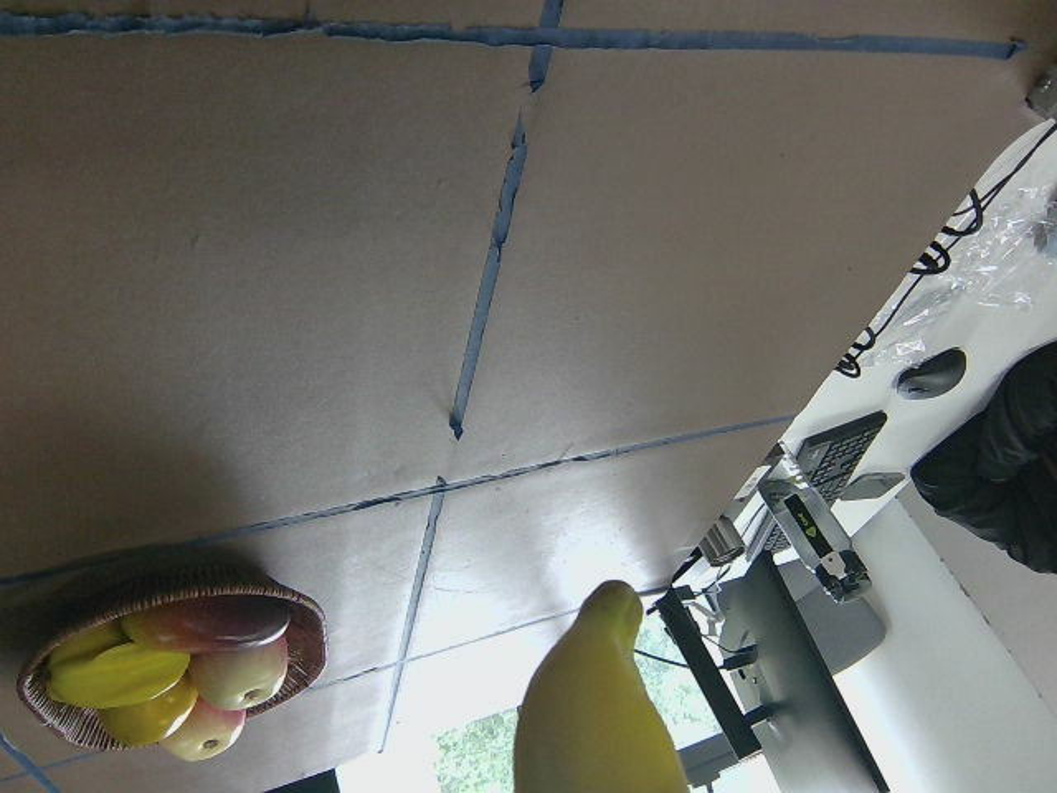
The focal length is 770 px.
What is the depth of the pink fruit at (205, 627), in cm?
59.6
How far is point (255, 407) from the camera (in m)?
0.488
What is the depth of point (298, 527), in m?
0.620
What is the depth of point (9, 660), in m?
0.608
